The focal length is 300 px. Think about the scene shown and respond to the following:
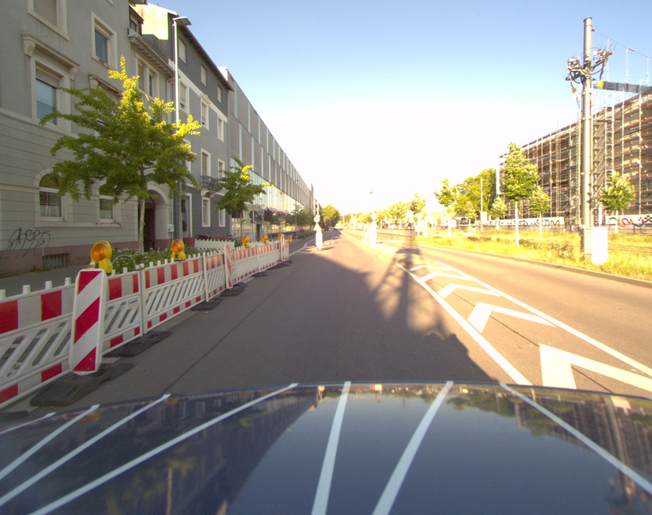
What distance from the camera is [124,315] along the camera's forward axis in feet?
13.9

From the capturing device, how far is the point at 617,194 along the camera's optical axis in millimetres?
24445

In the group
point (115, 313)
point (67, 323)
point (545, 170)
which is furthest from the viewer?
point (545, 170)

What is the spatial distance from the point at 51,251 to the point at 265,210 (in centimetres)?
3262

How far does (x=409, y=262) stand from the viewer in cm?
1260

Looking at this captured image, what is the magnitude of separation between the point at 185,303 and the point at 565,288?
858 cm

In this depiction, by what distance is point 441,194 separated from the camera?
84.8 ft

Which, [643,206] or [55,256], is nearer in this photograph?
[55,256]

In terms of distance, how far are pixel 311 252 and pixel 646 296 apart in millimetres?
17348

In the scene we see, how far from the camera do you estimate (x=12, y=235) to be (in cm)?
1037

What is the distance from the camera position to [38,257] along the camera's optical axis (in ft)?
36.9

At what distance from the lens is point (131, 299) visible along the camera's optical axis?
4301mm

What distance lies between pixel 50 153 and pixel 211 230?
50.6 ft

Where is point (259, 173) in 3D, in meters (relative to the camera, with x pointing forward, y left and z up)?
(41.42, 8.97, 11.65)

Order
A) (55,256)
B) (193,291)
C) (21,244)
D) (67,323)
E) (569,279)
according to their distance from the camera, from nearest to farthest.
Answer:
(67,323) < (193,291) < (569,279) < (21,244) < (55,256)

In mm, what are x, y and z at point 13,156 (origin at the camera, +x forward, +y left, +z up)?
(10220, 9966, 3282)

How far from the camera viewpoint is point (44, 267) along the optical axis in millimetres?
11681

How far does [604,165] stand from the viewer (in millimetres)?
44608

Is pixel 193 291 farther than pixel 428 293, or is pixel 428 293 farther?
pixel 428 293

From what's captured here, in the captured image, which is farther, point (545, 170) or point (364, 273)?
point (545, 170)

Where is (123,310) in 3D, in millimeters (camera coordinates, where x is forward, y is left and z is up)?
(4201, 2598, -664)

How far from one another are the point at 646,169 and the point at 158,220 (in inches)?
2508

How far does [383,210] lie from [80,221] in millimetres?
57476
